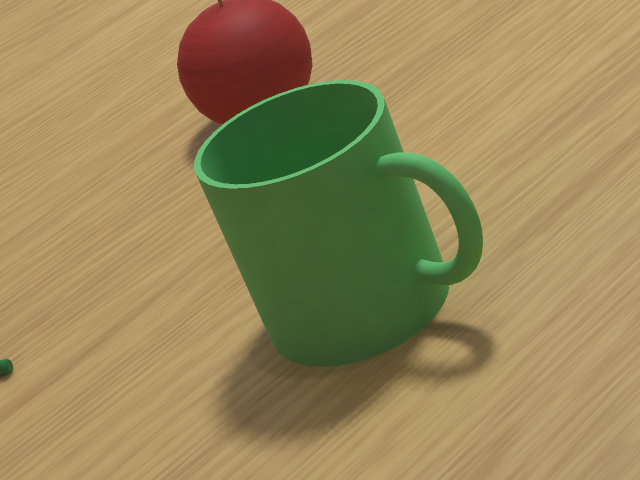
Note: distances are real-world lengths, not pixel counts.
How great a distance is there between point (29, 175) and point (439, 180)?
41.7 cm

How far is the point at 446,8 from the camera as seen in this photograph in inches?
34.86

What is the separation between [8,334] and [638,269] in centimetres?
33.0

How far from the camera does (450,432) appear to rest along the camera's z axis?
0.531 meters

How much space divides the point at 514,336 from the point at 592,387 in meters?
0.052

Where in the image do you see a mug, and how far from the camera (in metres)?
(333, 222), 0.558 metres

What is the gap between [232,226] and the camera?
0.573 metres

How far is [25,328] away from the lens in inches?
28.32

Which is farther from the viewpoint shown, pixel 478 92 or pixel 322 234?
pixel 478 92

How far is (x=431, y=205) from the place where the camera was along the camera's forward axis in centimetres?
68.1

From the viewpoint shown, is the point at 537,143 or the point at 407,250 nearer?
the point at 407,250

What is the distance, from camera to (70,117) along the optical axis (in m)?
0.954

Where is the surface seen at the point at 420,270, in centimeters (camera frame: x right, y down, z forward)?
(4.2, 1.3, 58.5)

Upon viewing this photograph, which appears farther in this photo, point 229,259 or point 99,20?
point 99,20

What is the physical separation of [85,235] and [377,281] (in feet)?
0.870

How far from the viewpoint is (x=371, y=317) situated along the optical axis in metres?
0.581

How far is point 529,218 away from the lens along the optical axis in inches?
25.19

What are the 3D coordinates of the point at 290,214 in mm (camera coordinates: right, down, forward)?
(-12, -10, 555)
